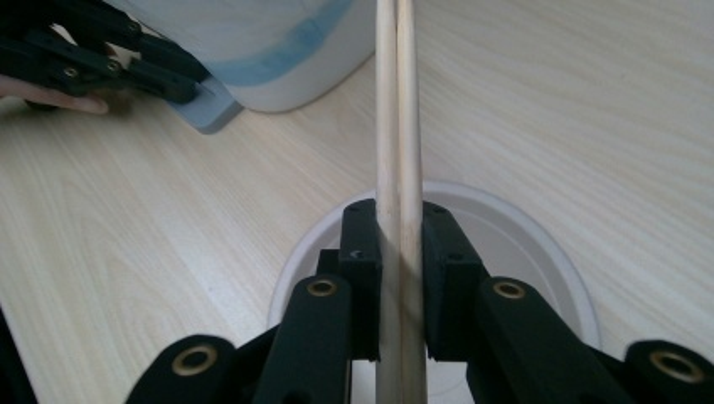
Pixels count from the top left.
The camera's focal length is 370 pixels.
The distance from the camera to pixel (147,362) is 203 mm.
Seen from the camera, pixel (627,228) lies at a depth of 194 mm.
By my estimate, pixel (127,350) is 208 mm from the camera.
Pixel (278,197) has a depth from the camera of 234 mm.
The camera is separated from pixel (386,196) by 96 mm.
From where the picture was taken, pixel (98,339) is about 213 mm away.
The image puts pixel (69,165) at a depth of 272 mm.
